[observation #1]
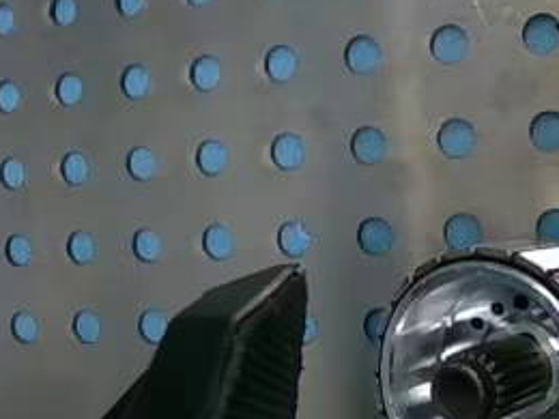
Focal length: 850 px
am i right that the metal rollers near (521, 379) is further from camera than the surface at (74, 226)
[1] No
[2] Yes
[1] No
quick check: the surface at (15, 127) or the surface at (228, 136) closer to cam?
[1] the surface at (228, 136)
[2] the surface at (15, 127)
[1] the surface at (228, 136)
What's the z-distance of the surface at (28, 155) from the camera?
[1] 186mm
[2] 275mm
[1] 186mm
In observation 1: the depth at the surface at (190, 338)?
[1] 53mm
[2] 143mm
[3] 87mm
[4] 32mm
[3] 87mm
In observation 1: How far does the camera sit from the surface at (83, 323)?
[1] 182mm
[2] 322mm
[1] 182mm
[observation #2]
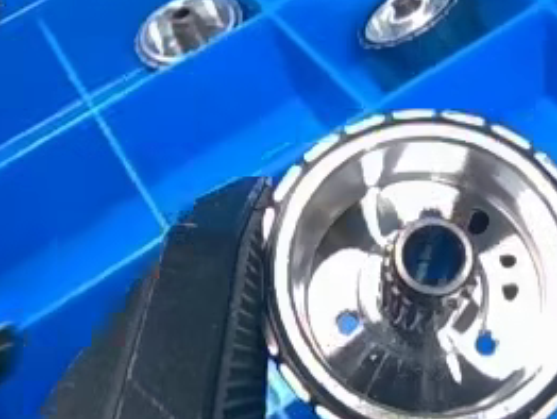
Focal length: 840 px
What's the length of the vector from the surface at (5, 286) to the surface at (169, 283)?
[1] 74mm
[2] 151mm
[2] 151mm
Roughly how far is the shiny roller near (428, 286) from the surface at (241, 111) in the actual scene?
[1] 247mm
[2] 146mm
[2] 146mm
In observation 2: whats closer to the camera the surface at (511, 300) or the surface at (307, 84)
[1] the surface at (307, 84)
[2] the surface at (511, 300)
[2] the surface at (511, 300)
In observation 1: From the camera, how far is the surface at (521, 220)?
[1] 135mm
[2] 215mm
[1] 135mm
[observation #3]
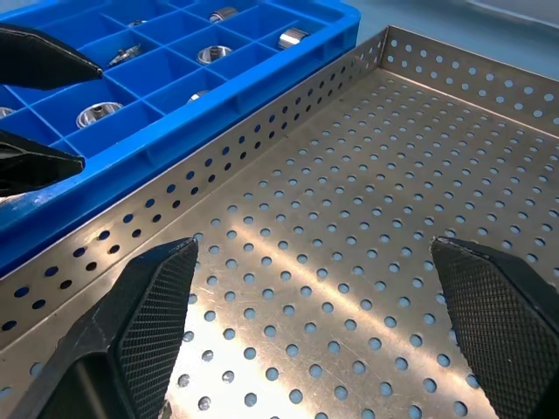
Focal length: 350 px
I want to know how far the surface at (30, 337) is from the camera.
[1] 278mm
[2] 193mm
[2] 193mm
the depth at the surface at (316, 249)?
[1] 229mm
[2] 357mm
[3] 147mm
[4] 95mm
[1] 229mm
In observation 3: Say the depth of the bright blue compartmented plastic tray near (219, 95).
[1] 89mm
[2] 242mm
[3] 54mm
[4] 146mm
[2] 242mm
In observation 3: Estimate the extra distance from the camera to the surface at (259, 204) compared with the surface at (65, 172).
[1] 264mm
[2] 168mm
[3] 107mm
[3] 107mm
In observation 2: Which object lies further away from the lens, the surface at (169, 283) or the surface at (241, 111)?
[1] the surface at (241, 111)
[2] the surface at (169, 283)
[1] the surface at (241, 111)
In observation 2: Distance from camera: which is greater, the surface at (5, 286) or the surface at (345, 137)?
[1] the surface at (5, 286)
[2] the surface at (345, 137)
[1] the surface at (5, 286)
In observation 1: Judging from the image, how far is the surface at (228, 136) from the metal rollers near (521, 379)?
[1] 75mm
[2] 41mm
[1] 75mm
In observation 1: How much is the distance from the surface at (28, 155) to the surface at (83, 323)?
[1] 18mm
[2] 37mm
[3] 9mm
[2] 37mm
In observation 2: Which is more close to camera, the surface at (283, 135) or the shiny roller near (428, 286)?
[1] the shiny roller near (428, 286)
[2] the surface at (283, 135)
[1] the shiny roller near (428, 286)
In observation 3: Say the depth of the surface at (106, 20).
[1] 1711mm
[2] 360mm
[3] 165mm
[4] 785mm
[2] 360mm
